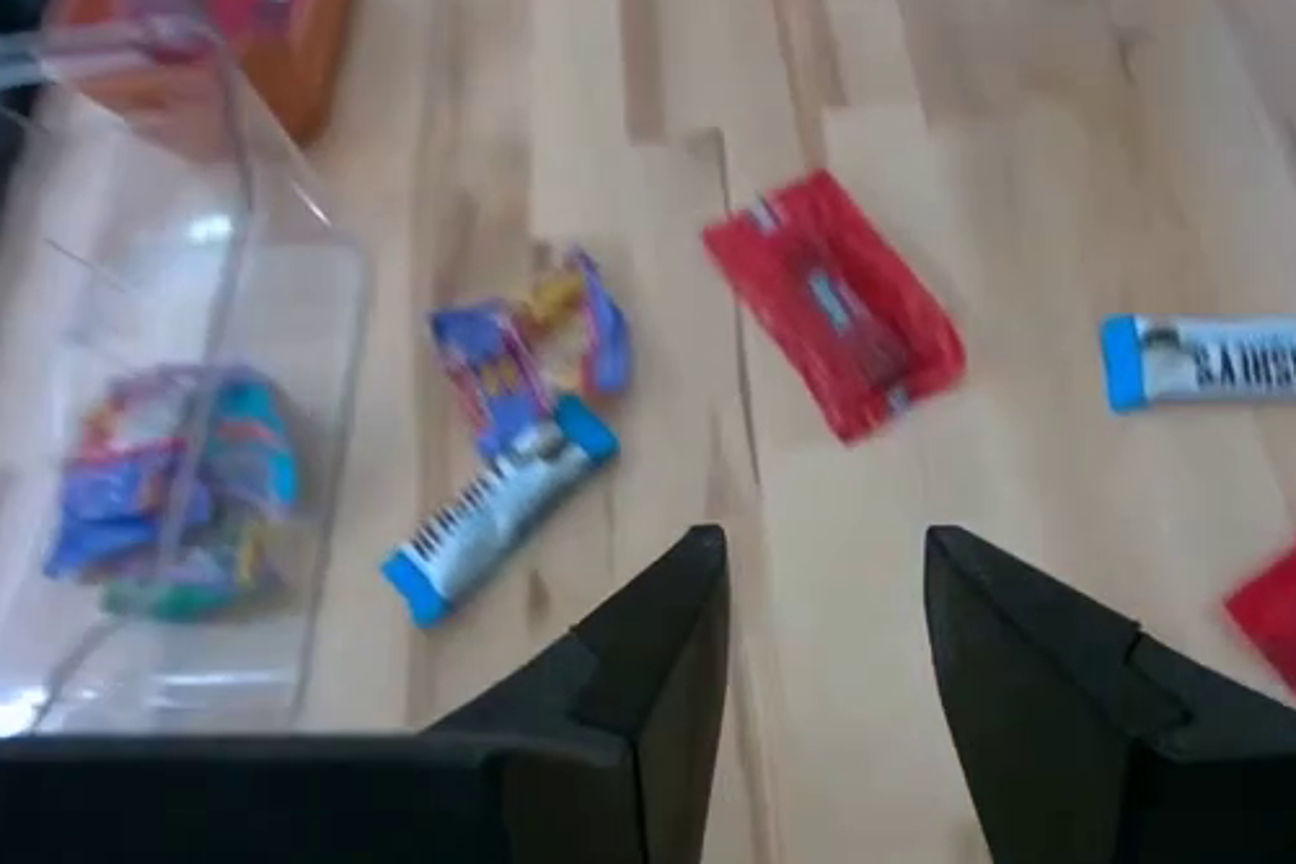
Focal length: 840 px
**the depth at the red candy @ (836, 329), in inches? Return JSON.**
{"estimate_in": 12.6}

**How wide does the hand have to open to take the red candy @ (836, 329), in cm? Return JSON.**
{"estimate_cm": 5.8}

